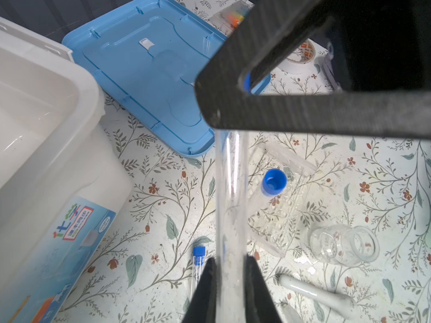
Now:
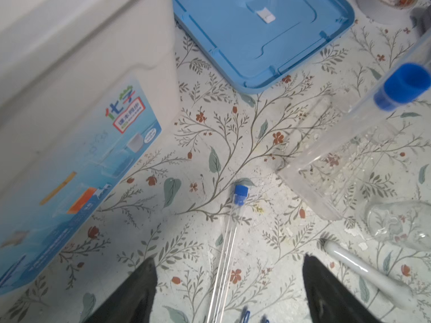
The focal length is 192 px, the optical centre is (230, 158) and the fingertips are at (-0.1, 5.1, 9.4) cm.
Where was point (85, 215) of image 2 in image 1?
out of view
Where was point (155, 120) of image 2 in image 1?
[106, 211]
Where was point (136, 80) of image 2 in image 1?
[80, 197]
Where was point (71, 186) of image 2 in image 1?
[27, 308]
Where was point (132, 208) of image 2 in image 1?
[96, 297]
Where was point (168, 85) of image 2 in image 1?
[113, 180]
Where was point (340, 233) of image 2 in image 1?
[291, 264]
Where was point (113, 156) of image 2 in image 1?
[68, 260]
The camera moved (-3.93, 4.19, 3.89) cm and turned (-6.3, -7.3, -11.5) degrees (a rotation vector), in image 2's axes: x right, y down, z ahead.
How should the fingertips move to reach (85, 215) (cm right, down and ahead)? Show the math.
Same point in image 1: out of view, so can't triangulate
Estimated depth ≈ 18.7 cm
Right of the camera ≈ -14.2 cm
Down from the camera ≈ 5.1 cm
From the fingertips = (right, down, depth) - fingertips = (-14.2, 5.1, 18.7) - (-0.1, 5.1, 9.4) = (-14.1, 0.0, 9.3) cm
If I closed now, would that point be between the fingertips? no
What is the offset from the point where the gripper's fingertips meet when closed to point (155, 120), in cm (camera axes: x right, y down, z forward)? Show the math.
Same point in image 1: (106, 211)
Lens distortion: small, but non-square pixels can throw off triangulation
Estimated depth ≈ 19.9 cm
Right of the camera ≈ -7.8 cm
Down from the camera ≈ -3.7 cm
From the fingertips = (right, down, depth) - fingertips = (-7.8, -3.7, 19.9) - (-0.1, 5.1, 9.4) = (-7.7, -8.8, 10.5) cm
If I closed now, would that point be between the fingertips? no
